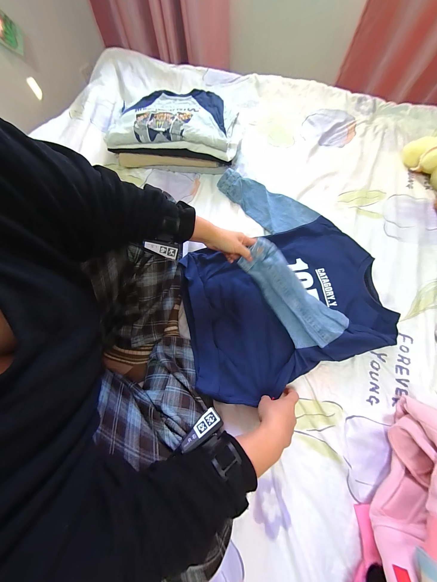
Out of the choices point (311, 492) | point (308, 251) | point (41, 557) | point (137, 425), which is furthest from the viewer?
point (308, 251)

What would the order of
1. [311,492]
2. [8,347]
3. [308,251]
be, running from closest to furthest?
[8,347] → [311,492] → [308,251]

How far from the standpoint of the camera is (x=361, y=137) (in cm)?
68.3

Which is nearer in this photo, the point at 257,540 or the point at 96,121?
the point at 257,540

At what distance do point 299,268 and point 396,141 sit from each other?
1.937ft

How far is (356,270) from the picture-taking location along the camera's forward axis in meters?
0.509

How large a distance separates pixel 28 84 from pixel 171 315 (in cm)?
129.9

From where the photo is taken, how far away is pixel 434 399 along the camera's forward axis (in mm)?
404

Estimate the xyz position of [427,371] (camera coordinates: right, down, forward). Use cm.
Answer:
(44.9, 17.2, 42.6)

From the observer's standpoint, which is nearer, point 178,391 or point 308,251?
point 178,391

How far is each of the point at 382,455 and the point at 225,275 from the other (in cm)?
48.0

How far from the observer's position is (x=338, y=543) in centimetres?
33.7

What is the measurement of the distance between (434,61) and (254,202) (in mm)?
1066

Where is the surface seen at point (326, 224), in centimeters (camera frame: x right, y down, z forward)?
(30.4, -18.9, 56.0)

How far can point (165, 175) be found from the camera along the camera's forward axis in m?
0.684

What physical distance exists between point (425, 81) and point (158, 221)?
1.377 metres

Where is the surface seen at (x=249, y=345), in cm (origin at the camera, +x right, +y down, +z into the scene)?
(7.3, 12.7, 46.0)

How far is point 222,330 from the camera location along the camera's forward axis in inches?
18.54

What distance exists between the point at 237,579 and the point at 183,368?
333mm

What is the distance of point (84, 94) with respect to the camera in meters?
0.753

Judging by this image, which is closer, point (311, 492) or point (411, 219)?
point (311, 492)

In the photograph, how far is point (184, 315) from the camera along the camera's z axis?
0.501 metres

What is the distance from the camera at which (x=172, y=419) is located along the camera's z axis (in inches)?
12.64
